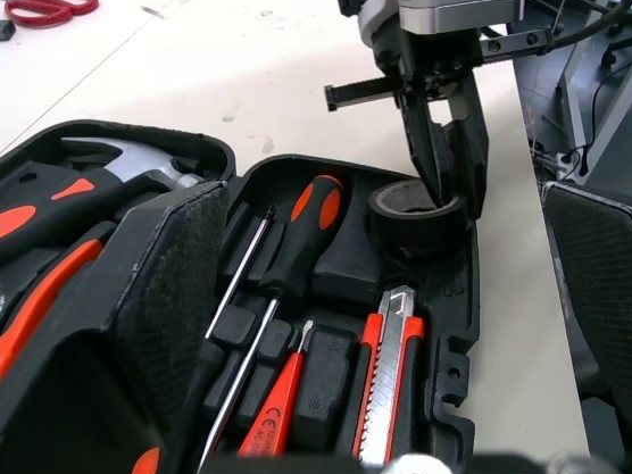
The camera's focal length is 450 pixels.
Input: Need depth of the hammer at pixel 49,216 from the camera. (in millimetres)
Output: 222
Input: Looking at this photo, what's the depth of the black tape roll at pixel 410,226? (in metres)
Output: 0.226
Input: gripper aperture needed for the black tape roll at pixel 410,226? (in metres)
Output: 0.050
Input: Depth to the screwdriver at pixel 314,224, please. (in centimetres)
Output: 24.3
